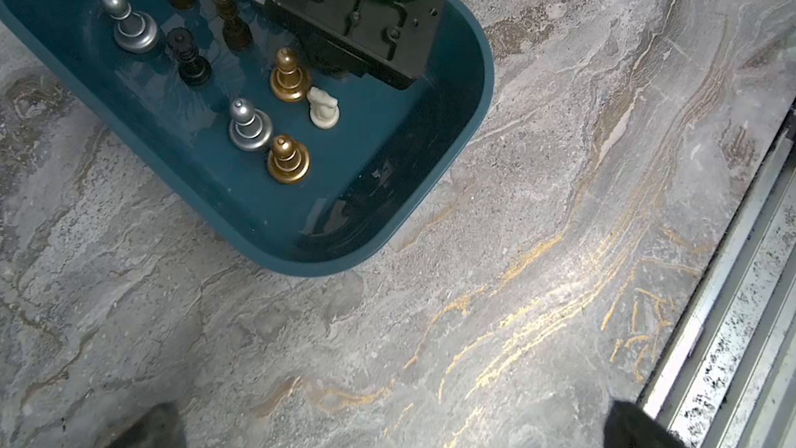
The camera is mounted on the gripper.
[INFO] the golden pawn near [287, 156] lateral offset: 6 cm left
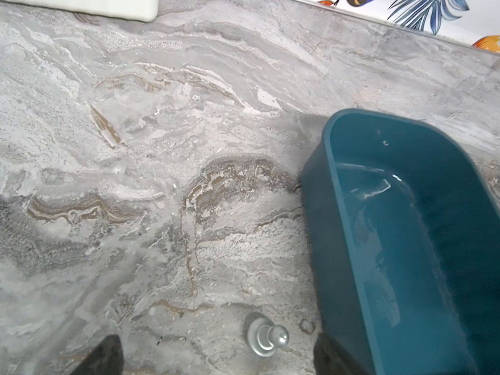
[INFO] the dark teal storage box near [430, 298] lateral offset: 20 cm right
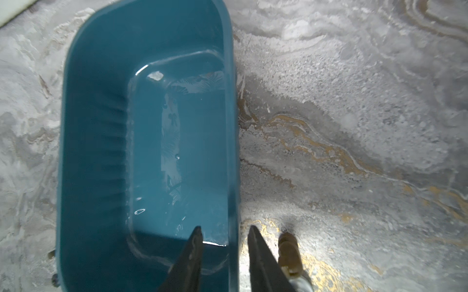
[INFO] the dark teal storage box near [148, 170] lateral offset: 9 cm left
